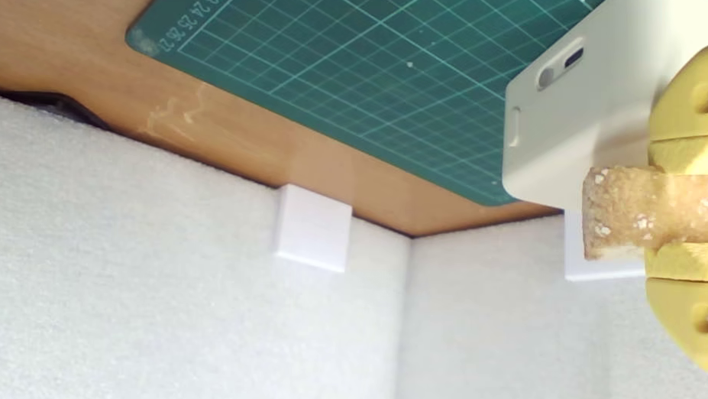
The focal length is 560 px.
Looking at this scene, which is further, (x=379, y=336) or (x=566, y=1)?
(x=379, y=336)

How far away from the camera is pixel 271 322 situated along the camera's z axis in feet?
1.638

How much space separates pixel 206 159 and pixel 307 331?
0.181m

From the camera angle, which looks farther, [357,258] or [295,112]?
[357,258]

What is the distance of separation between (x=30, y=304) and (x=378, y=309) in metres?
0.318

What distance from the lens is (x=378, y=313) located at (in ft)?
1.906

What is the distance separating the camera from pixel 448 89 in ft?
1.093

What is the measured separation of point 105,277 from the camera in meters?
0.417

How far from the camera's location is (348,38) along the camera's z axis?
0.299 m

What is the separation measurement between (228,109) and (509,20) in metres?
0.206

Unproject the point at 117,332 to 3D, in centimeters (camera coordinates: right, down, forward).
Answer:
(-17.4, 9.8, 41.6)

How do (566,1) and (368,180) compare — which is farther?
(368,180)

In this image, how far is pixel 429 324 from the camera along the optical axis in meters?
0.573

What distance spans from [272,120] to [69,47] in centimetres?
13.3

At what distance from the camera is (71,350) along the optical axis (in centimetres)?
39.5

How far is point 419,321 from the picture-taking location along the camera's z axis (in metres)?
0.583

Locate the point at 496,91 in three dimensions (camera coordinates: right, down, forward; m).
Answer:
(0.082, -0.062, 0.331)
